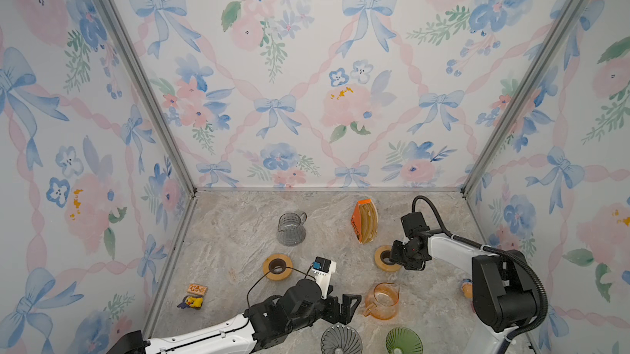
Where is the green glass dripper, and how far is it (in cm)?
(405, 346), 82.5 cm
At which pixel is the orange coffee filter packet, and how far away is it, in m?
(365, 217), 1.048 m
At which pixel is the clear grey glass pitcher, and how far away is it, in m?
(291, 231), 1.008 m
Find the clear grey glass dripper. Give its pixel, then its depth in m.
(341, 346), 0.818 m
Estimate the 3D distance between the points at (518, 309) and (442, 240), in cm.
21.4
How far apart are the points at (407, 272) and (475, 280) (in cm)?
44.8
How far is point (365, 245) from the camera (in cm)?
106.4
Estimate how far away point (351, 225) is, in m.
1.12
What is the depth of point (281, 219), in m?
1.03
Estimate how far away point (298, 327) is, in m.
0.62
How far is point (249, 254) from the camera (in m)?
1.04
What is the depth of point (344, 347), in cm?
81.3
